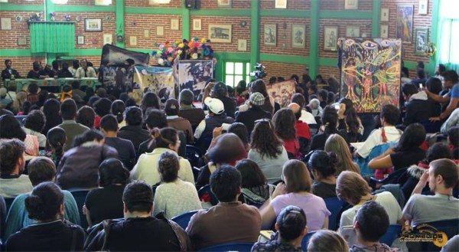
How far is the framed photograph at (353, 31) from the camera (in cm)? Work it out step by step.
Edge pixels: (345, 31), (360, 31)
Actual size ≈ 36.5 cm
Apparent size = 360 - 345 = 15 px
Focal length ≈ 700 px
Distance from the camera = focal length · actual size / apparent size = 700 · 36.5 / 15 = 1703.3 cm
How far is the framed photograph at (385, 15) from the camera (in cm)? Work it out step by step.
Edge pixels: (385, 7), (384, 21)
Actual size ≈ 34.0 cm
Apparent size = √((385 - 384)² + (21 - 7)²) = 14 px
Distance from the camera = focal length · actual size / apparent size = 700 · 34.0 / 14 = 1700.0 cm
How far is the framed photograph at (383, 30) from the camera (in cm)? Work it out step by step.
Edge pixels: (384, 24), (384, 38)
Actual size ≈ 33.3 cm
Apparent size = 38 - 24 = 14 px
Distance from the camera = focal length · actual size / apparent size = 700 · 33.3 / 14 = 1665.0 cm
